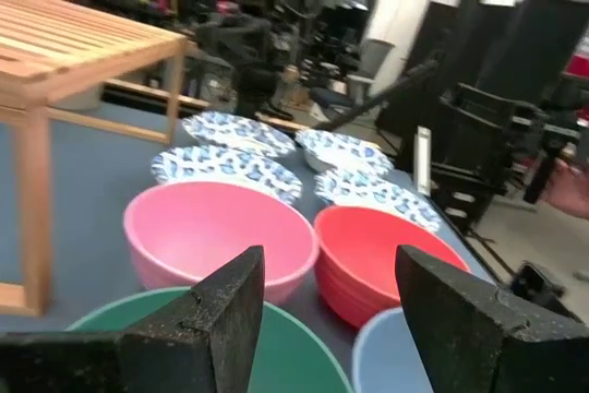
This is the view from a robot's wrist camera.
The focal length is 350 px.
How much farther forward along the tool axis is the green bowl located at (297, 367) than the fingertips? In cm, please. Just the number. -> 6.9
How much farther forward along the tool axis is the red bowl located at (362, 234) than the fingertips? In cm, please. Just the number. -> 25.0
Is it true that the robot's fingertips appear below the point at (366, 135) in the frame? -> yes
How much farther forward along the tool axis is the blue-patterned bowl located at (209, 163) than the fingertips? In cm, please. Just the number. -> 38.4
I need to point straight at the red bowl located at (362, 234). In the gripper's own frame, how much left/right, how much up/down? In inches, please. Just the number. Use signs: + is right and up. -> [+2.3, -4.3]
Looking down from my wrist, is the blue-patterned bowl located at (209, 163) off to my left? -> yes
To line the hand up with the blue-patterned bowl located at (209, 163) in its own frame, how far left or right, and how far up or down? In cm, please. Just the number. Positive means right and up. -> [-13.6, -6.5]
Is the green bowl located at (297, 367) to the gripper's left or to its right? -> left
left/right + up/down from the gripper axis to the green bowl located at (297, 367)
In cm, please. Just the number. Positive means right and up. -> [-1.1, -11.2]
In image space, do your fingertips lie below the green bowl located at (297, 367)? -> no
